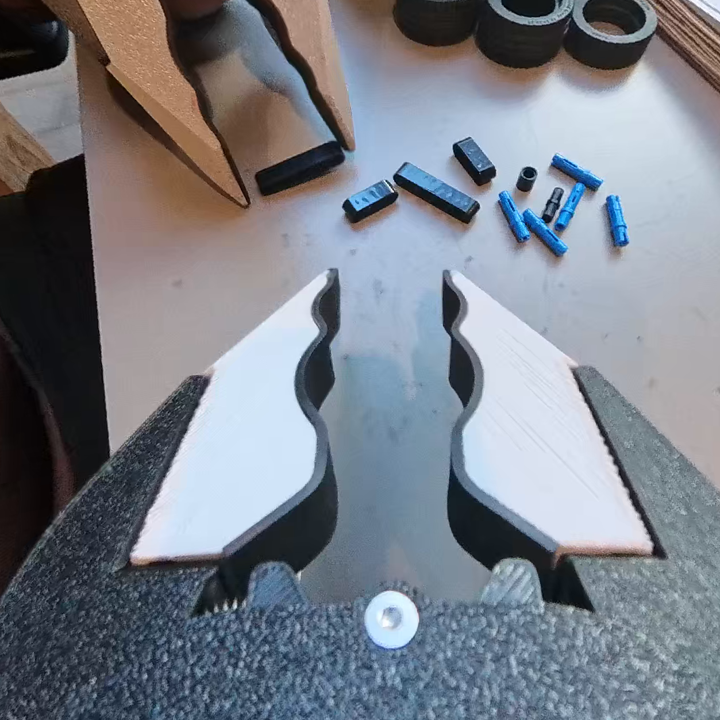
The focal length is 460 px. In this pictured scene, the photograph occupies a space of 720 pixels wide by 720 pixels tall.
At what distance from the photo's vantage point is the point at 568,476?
0.072 m

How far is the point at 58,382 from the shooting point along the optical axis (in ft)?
0.883

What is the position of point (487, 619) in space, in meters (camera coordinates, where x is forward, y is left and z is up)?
(0.053, -0.015, -0.029)

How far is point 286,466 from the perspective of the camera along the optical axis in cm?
7.7

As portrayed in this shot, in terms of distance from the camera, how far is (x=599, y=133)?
0.651 feet

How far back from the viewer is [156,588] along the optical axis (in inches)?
2.48

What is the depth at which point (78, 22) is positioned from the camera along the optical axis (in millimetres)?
155

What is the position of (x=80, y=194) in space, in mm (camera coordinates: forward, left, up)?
(319, 184, 113)

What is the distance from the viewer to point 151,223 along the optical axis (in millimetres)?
199

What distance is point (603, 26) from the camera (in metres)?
0.220

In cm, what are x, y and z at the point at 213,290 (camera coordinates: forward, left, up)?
(18.6, 5.6, 2.9)

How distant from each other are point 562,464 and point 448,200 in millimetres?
138

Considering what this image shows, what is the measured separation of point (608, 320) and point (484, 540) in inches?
5.15

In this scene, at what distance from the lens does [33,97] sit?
116.7 centimetres
